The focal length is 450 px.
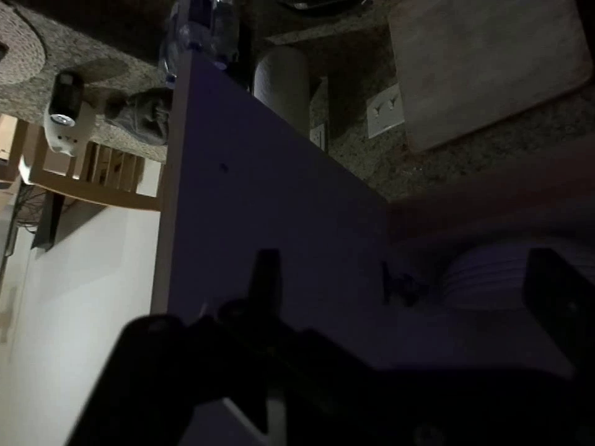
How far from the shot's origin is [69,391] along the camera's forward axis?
2.438m

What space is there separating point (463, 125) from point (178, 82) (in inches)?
26.18

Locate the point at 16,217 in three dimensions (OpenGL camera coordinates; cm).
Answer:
(-180.5, 3.8, -303.0)

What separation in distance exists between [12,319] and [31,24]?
10.430ft

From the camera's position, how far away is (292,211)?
17.75 inches

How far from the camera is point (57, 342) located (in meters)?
2.729

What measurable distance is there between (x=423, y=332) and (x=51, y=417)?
258.8 cm

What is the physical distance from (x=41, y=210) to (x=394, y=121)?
104.01 inches

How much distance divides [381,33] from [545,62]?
0.456m

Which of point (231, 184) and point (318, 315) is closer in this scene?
point (231, 184)

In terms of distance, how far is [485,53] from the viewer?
85.6 centimetres

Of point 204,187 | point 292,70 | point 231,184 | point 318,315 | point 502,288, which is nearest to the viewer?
point 204,187

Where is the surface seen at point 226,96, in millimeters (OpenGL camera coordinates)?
(-60, 109, -394)

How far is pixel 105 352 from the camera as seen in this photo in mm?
2187

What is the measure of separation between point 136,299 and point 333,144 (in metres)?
1.277

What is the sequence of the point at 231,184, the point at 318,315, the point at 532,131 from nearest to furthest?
the point at 231,184 → the point at 318,315 → the point at 532,131

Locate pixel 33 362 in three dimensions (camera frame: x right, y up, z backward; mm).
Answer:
(-1680, -890, -2998)

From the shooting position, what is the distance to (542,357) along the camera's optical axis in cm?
72.0

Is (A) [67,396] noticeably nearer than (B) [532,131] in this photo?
No

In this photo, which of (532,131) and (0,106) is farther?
(0,106)

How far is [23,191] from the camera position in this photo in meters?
2.687

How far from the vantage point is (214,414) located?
1.059ft

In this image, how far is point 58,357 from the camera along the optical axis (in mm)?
2674
